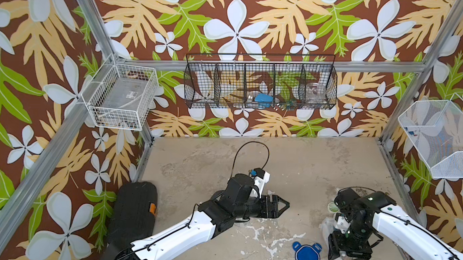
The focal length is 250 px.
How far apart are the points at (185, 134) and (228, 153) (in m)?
0.266
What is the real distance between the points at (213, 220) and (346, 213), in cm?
36.5
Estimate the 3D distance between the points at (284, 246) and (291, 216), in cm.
12.6
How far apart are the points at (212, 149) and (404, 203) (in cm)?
88.6
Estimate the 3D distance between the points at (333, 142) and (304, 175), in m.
0.266
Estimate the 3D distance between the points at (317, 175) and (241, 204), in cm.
52.9
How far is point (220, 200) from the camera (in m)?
0.646
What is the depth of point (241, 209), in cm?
67.0
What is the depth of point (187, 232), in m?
0.526
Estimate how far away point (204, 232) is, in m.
0.550
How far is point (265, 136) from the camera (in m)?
1.276
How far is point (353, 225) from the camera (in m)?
0.664
